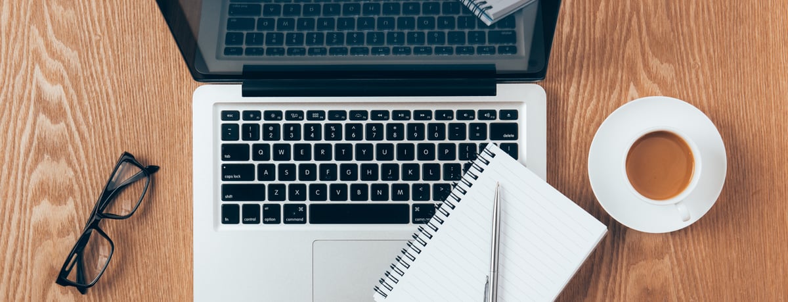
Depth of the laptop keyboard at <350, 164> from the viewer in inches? The estimated depth of the laptop keyboard at <350, 164> from the camera is 24.8 inches.
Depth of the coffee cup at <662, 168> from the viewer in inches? The estimated depth of the coffee cup at <662, 168> from the camera is 24.3 inches.
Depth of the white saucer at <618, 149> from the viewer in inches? The estimated depth of the white saucer at <618, 149> from the camera is 24.5 inches.
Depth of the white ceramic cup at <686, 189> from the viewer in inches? The estimated depth of the white ceramic cup at <686, 189> from the camera is 23.2 inches.
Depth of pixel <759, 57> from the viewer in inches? The estimated depth of pixel <759, 57> from the camera is 25.1 inches.
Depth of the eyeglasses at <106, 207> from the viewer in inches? The estimated depth of the eyeglasses at <106, 207> from the camera is 25.7 inches.
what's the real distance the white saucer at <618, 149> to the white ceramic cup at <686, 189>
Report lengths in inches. Going straight from the white saucer at <618, 149> to the white ceramic cup at <686, 189> covers 2.7 inches.
